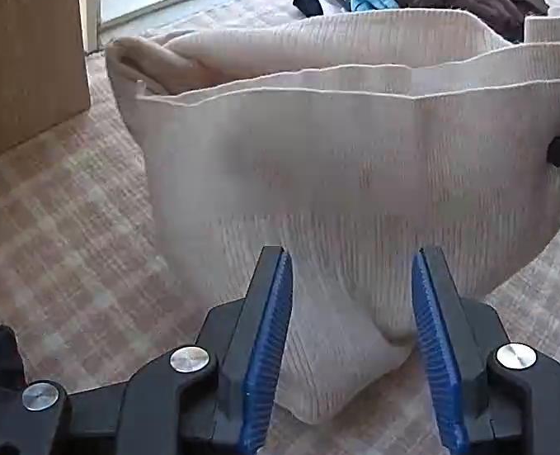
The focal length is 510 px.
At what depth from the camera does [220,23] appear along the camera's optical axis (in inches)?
17.03

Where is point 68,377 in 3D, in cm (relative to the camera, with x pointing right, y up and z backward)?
(-12.3, -9.1, -26.9)

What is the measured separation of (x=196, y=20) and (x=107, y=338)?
0.29 m

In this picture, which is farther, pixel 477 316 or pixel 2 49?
pixel 2 49

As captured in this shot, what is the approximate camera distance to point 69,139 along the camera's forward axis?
339mm

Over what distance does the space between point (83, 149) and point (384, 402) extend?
262mm

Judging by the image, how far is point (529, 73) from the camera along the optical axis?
19.8 centimetres

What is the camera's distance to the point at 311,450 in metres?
0.28

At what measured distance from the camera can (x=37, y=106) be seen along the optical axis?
321mm

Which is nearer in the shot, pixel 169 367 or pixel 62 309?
pixel 169 367

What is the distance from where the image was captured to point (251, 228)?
0.22 meters

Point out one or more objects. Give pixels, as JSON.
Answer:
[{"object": "cream ribbed knit sweater", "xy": [360, 146]}]

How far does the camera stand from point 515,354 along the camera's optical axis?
0.08 m

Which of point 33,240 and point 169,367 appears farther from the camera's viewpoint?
point 33,240

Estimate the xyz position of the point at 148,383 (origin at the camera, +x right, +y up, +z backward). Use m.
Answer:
(-0.021, -0.025, -0.077)

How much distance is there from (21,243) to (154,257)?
88mm

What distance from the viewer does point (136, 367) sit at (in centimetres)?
28.2
